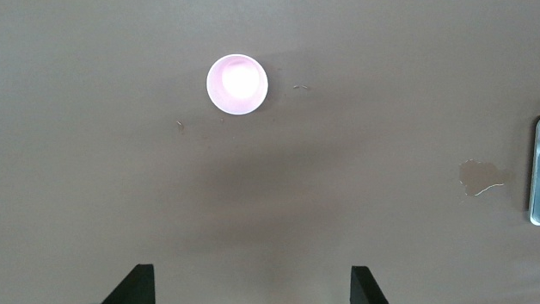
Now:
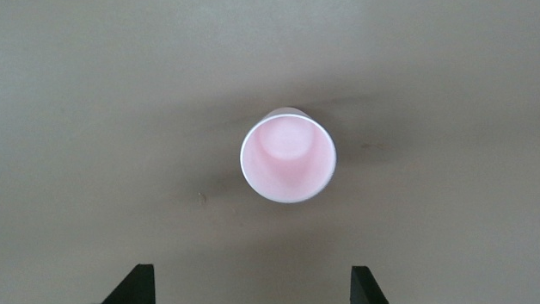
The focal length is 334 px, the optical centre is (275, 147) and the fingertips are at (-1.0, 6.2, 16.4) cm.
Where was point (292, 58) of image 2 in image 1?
[244, 23]
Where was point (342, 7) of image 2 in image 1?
out of view
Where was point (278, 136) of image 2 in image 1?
[230, 70]
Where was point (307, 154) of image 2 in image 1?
[250, 82]
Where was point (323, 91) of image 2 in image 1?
[266, 47]
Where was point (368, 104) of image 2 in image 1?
[297, 57]
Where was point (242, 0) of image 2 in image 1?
out of view
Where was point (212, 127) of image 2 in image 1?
[188, 72]
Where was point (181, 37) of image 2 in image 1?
[165, 7]
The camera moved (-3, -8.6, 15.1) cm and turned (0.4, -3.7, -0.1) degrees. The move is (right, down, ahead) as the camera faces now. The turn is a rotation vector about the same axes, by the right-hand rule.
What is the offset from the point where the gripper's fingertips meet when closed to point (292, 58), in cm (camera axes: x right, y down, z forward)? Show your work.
In image 1: (244, 23)
Lens distortion: small
Corrected for the turn = (244, 23) rotated by (-0.4, 3.7, 0.1) degrees = (266, 26)
Disparity in y = 26 - 58 = -32 px
Pixels from centre = 26 - 147 = -121 px
Depth = (focal length × move down - pixels from centre × move ahead) / disparity = (334 × (-8.6) - (-121) × 15.1) / (-32) = (-2872.4 - (-1827.1)) / (-32) = -1045.3 / (-32) = 32.7 cm
Right of the camera = (x - centre x) × depth / focal length = (292 - 275) × 32.7 / 334 = 1.7 cm
Down from the camera = (y - centre y) × depth / focal length = (58 - 147) × 32.7 / 334 = -8.7 cm
Offset = (right, down, depth) - fingertips = (1.7, -8.7, 32.7) - (-1.0, 6.2, 16.4) = (2.7, -14.9, 16.3) cm
Between the fingers? no
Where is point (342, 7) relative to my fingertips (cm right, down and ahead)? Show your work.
In image 1: out of view, so can't triangulate
Estimated depth ≈ 31.2 cm
Right of the camera = (x - centre x) × depth / focal length = (342 - 275) × 31.2 / 334 = 6.3 cm
Down from the camera = (y - centre y) × depth / focal length = (7 - 147) × 31.2 / 334 = -13.1 cm
Offset = (right, down, depth) - fingertips = (6.3, -13.1, 31.2) - (-1.0, 6.2, 16.4) = (7.3, -19.3, 14.8) cm
Between the fingers? no
